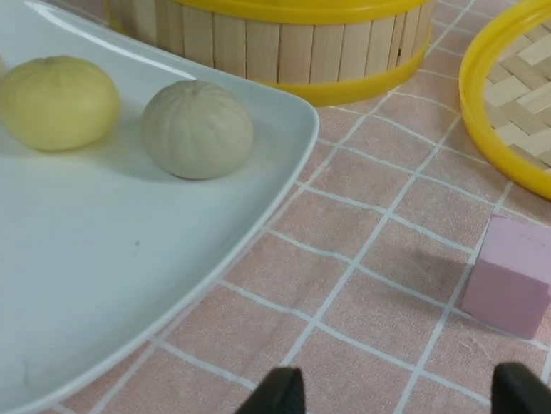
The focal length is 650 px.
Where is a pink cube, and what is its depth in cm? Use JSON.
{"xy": [517, 270], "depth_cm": 26.7}
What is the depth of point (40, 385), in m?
0.230
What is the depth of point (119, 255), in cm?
28.2
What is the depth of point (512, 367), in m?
0.113
